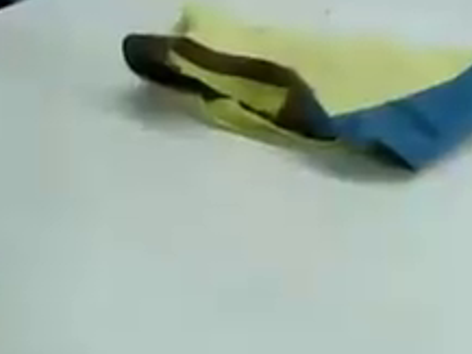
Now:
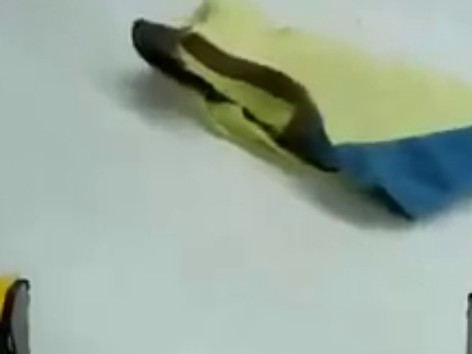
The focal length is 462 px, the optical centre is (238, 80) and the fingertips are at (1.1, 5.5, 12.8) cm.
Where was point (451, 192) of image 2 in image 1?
[444, 139]
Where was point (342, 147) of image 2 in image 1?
[338, 117]
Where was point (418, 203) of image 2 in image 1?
[416, 153]
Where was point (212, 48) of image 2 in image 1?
[202, 49]
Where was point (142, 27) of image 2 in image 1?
[133, 40]
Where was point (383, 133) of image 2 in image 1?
[373, 99]
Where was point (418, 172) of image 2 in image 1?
[411, 126]
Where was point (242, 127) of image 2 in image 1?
[240, 116]
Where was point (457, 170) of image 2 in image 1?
[446, 119]
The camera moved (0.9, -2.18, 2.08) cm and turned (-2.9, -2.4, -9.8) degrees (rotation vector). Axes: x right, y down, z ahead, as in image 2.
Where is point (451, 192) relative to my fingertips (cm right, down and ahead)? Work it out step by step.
In image 1: (444, 139)
Lens distortion: too large to triangulate
Depth by eye ~ 27.7 cm
Right of the camera ~ 14.1 cm
Down from the camera ~ 7.4 cm
From the fingertips = (right, down, depth) - fingertips = (14.1, 7.4, 27.7) - (1.1, 5.5, 12.8) = (13.0, 1.9, 14.9) cm
Would closing now pinch that exact spot? no
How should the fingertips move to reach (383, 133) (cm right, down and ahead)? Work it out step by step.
In image 1: (373, 99)
Lens distortion: small
Without the rotation = (373, 99) rotated by (2.9, 2.4, 9.8) degrees = (391, 100)
Shift in y = 100 - 133 = -33 px
Pixels from centre = 100 - 80 = 20 px
Depth = (focal length * move down - pixels from centre * move ahead) / shift = (462 * (-2.18) - 20 * 2.08) / (-33) = (-1007.16 - 41.6) / (-33) = -1048.76 / (-33) = 31.8 cm
Right of the camera ~ 10.4 cm
Down from the camera ~ 3.8 cm
From the fingertips = (right, down, depth) - fingertips = (10.4, 3.8, 31.8) - (1.1, 5.5, 12.8) = (9.3, -1.7, 19.0) cm
Would closing now pinch that exact spot? no
